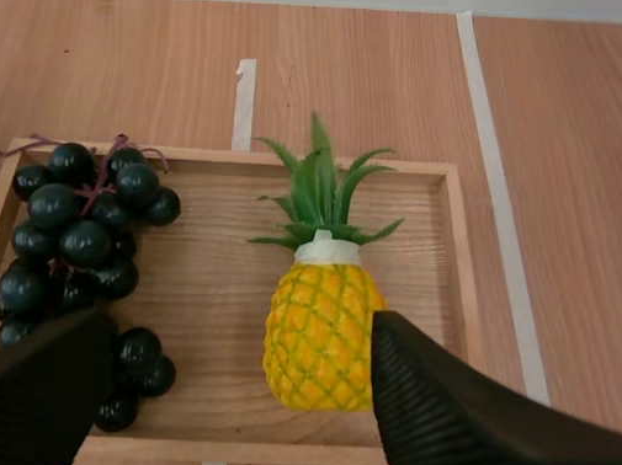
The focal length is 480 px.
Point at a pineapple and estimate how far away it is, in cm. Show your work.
Location: (328, 299)
Edge pixels: (314, 409), (332, 155)
Apparent size = sqrt((332 - 314)^2 + (409 - 155)^2) = 255 px
True size ≈ 11.1 cm
Distance from the camera = focal length * true size / apparent size = 480 * 11.1 / 255 = 20.9 cm
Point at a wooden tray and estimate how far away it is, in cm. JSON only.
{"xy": [205, 290], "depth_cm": 25.7}
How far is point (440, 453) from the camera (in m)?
0.074
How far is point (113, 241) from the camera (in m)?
0.226
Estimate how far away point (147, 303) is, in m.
0.253
